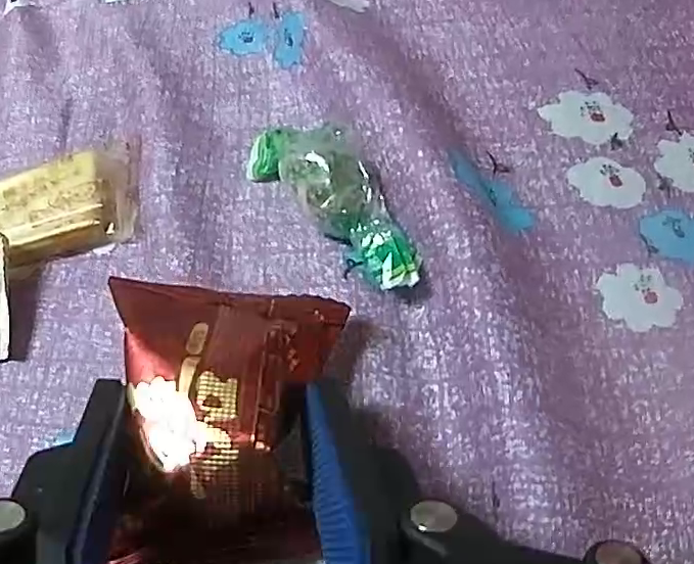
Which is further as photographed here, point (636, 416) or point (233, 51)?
point (233, 51)

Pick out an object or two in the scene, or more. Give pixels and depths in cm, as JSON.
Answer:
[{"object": "dark red shiny packet", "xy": [223, 339], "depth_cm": 12.1}, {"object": "green candy", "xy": [345, 206], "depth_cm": 16.0}, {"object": "gold bar", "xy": [38, 206], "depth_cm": 18.2}]

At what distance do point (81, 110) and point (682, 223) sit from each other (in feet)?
0.688

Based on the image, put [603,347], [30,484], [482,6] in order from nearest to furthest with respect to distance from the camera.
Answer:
[30,484], [603,347], [482,6]

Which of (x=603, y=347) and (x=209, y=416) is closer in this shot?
(x=209, y=416)

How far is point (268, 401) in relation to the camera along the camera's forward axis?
0.113m

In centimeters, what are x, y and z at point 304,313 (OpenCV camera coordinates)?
(-0.9, 0.7, 13.5)

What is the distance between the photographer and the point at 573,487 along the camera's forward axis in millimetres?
118

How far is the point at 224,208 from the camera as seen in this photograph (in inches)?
7.04

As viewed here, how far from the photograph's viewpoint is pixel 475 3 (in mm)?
214

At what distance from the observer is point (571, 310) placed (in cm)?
14.2

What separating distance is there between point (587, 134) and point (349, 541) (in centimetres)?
13.6

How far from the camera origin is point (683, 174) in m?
0.157

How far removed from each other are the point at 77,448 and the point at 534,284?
0.107m

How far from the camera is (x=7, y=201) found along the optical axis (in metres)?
0.187

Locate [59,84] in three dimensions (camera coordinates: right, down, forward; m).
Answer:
(-0.117, -0.082, 0.232)

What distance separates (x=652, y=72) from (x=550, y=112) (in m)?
0.043

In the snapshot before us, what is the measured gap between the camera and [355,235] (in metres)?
0.159
